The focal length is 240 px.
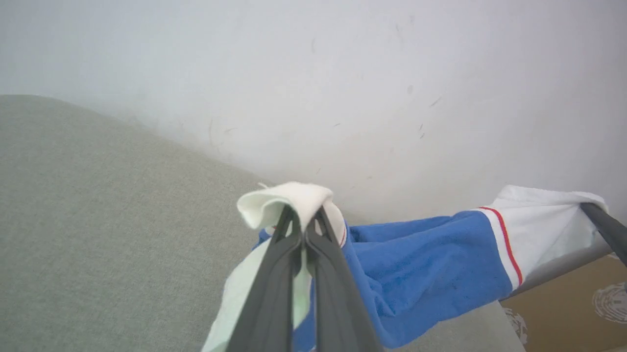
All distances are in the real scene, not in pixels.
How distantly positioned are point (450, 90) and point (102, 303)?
59.4 centimetres

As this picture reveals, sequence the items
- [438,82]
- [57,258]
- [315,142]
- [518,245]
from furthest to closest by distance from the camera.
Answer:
[315,142] > [438,82] > [518,245] > [57,258]

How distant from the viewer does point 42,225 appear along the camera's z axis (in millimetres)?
226

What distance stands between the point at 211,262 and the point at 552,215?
0.376 m

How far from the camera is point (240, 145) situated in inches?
21.93

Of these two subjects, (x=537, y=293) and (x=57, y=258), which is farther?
(x=537, y=293)

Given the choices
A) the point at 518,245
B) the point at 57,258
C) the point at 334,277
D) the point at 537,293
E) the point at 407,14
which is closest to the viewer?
the point at 334,277

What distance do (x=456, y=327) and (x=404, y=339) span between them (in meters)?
0.274

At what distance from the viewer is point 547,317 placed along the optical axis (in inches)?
32.17

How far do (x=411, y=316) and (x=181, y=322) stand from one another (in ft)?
0.735

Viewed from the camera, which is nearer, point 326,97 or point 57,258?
point 57,258

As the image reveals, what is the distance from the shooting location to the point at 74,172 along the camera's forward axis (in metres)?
0.280

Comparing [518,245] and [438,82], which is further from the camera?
[438,82]

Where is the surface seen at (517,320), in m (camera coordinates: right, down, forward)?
(0.791, 0.581, 0.892)

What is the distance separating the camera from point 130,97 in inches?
19.19

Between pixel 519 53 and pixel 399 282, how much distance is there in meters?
0.472

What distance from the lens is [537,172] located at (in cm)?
58.9

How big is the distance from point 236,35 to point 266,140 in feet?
0.697

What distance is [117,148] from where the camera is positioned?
0.341m

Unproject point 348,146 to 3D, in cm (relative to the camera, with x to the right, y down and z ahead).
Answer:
(8.2, -5.3, 55.3)

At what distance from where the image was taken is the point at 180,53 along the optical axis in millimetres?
434

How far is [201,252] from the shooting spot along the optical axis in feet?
0.937

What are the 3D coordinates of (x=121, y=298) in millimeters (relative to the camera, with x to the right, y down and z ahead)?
(-176, 119, 218)
